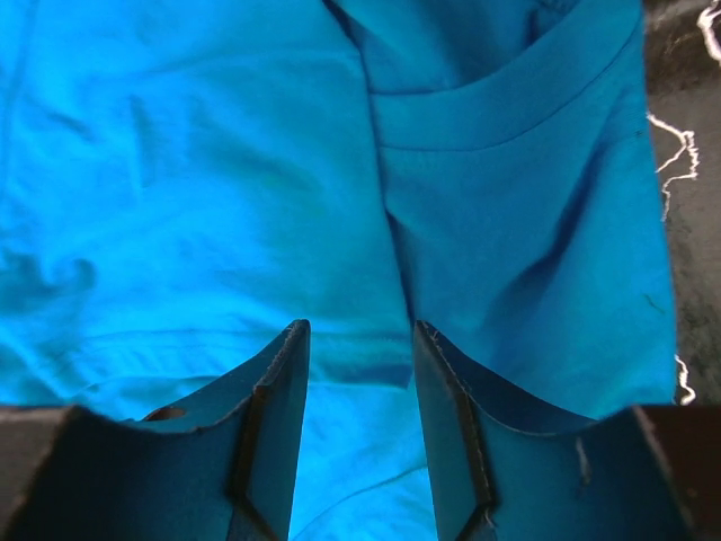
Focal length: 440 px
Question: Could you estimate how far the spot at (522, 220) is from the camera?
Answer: 13.8 cm

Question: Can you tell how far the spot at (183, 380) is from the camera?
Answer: 18.6 cm

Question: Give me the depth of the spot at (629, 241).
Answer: 13.2 cm

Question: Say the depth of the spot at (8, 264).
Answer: 18.0 cm

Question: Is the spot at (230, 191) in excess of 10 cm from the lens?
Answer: yes

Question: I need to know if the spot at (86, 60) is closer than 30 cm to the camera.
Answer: yes

